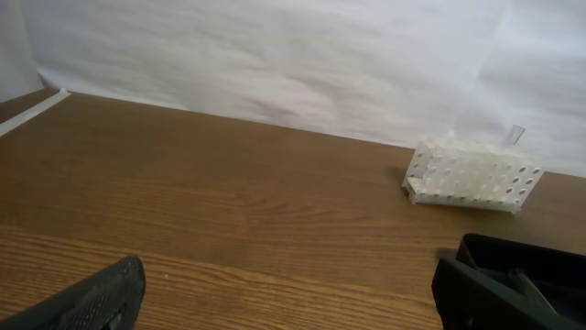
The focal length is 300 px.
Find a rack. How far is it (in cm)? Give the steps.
Pixel: (472, 174)
Endpoints: (469, 206), (476, 142)
Apparent size = sqrt((476 - 469)**2 + (206 - 142)**2) = 64 px
Real size ~ 10.0 cm
Depth = focal length * real size / apparent size = 300 * 10.0 / 64 = 46.9 cm
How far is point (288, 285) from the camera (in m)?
0.30
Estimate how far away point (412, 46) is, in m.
0.54
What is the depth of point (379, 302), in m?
0.29
